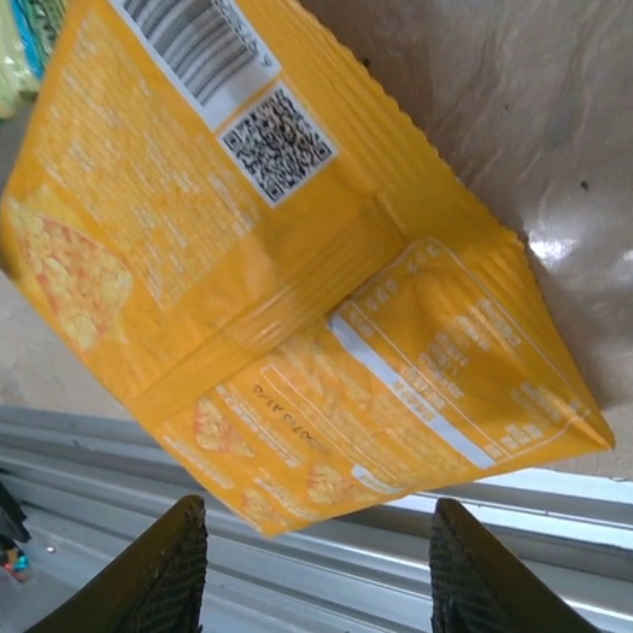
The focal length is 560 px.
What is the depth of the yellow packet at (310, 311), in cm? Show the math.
Actual size ≈ 12.0 cm
Opposite edges: (61, 35), (463, 481)
Size in pixels = √((463 - 61)² + (481 - 35)²) = 600 px
Depth = focal length · actual size / size in pixels = 560 · 12.0 / 600 = 11.2 cm
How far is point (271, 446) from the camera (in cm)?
14.0
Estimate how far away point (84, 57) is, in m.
0.10
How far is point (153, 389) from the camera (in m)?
0.15
